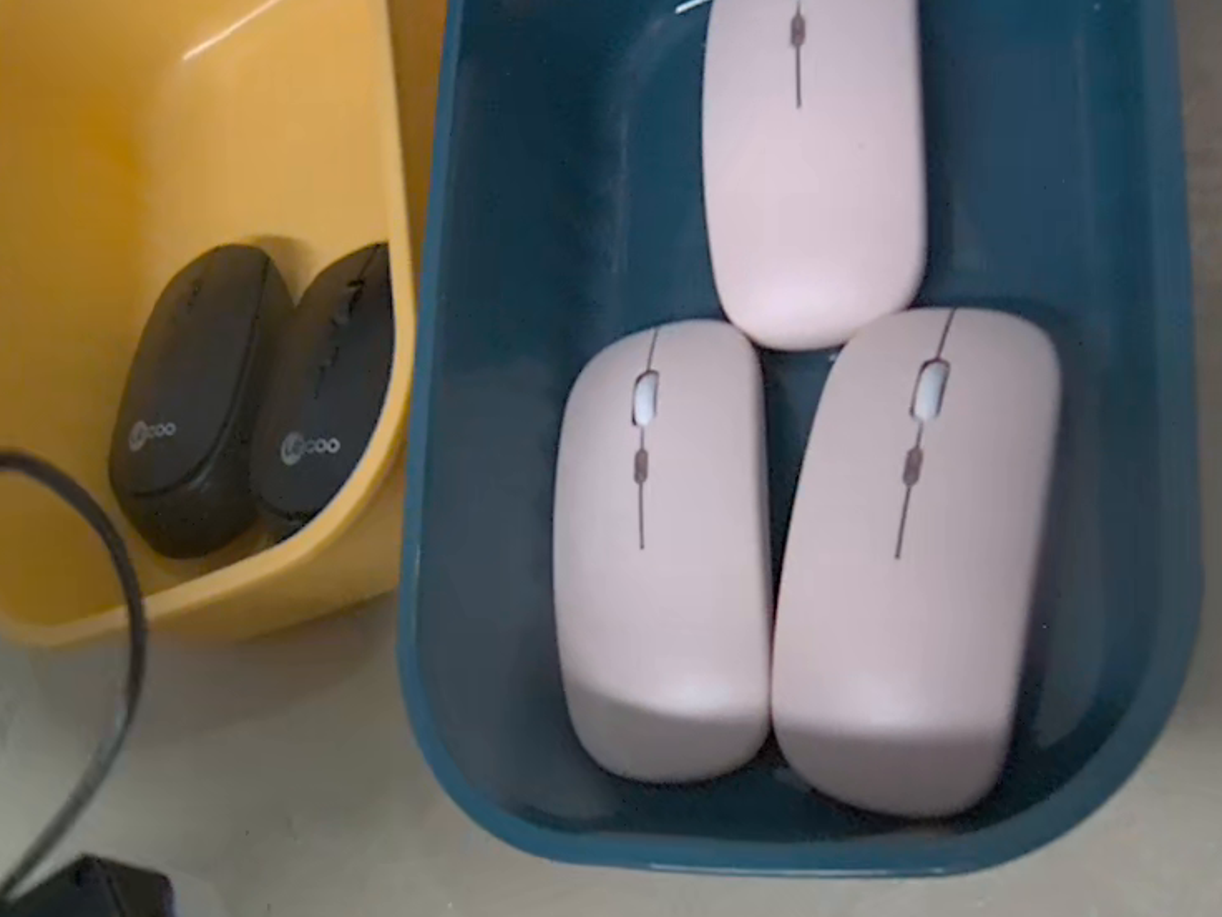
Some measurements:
1. Would someone who claims the black mouse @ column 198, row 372 lies left of the image centre be mistaken?
no
2. Which half of the frame is the worse place to drop a tool that must not touch the black mouse, left or right?
left
